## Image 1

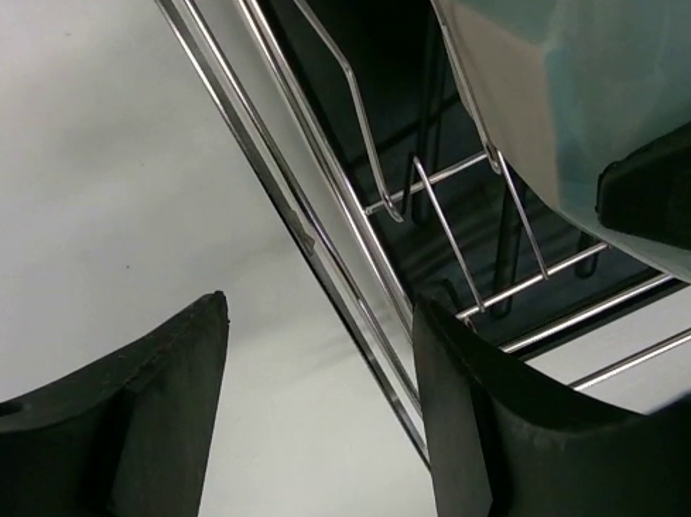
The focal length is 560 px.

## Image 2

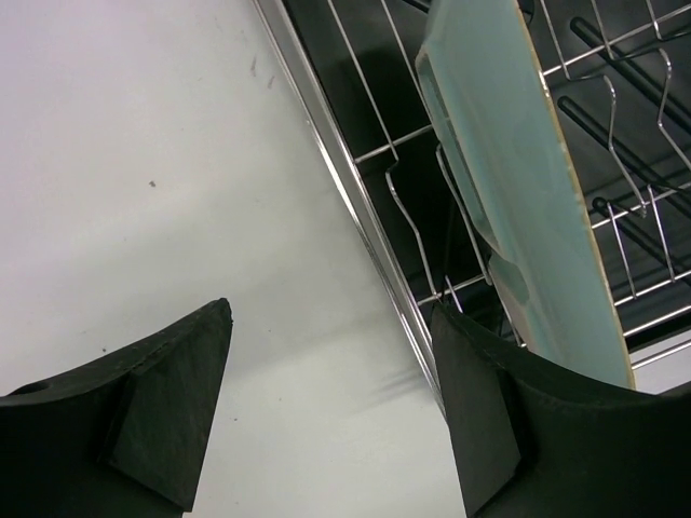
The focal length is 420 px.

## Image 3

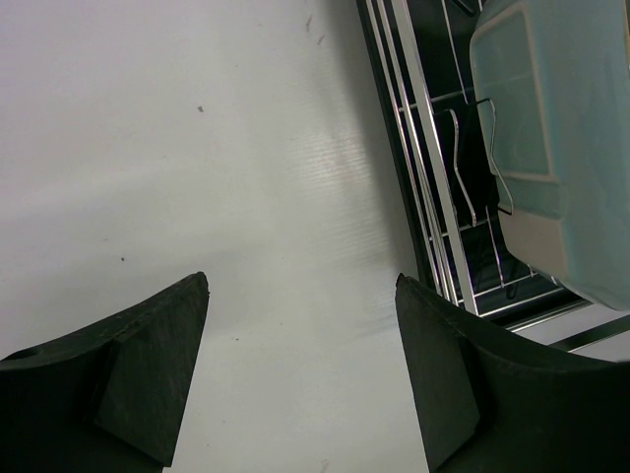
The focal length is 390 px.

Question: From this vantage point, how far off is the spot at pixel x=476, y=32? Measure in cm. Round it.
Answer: 26 cm from the camera.

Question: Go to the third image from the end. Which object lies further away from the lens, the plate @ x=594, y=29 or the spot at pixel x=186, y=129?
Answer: The spot at pixel x=186, y=129 is further away.

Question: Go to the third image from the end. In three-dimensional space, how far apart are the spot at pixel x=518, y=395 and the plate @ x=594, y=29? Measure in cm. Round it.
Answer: Estimated: 6 cm.

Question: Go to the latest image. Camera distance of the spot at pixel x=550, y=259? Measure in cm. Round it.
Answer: Maybe 24 cm.

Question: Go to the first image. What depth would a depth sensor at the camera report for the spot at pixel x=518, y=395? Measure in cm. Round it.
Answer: 8 cm or so.

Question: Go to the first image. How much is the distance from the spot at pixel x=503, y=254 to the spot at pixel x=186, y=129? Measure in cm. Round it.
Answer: Looks like 16 cm.

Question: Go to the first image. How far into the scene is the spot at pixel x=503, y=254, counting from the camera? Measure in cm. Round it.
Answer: 26 cm, roughly.

